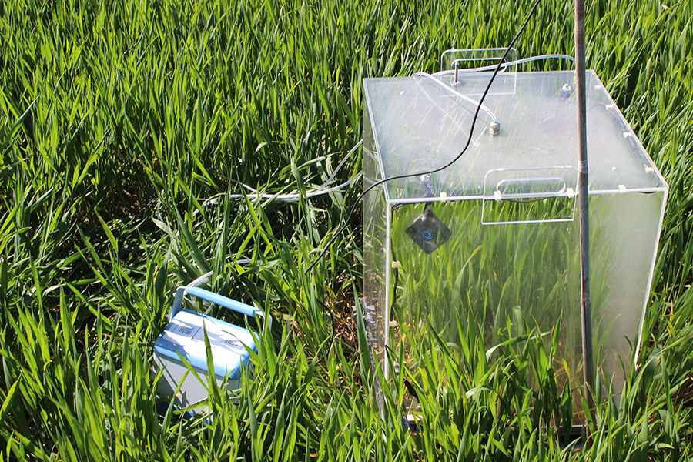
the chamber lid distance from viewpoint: 1.60 m
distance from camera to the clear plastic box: 1.52 m
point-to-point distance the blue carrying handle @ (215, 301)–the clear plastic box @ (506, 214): 0.59 m
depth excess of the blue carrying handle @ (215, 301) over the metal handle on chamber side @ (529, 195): 0.28 m
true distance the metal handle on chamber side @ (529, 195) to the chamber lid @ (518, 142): 0.15 m
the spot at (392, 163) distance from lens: 1.60 m
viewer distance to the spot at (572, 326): 1.63 m
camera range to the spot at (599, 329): 1.65 m
